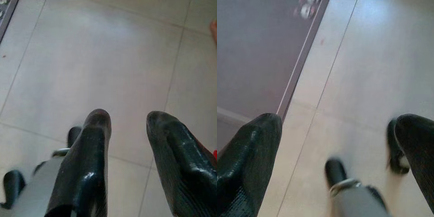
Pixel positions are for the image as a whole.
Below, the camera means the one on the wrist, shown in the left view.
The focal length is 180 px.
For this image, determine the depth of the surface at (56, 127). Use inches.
26.5 in
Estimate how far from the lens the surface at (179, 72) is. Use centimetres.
72.0 cm
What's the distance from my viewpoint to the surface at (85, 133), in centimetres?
7.3 cm
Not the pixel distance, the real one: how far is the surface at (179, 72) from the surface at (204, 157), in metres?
0.722 m
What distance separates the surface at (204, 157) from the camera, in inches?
2.4 in
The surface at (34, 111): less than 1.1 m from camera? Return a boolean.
true
